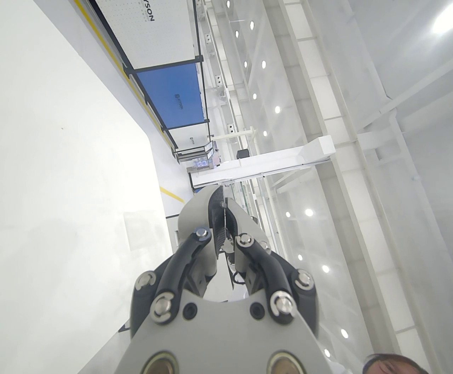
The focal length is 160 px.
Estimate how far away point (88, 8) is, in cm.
123.1
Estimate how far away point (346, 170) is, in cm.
309.4
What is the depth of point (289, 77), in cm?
384.8
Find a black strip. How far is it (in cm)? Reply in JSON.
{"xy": [199, 58], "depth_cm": 162.8}
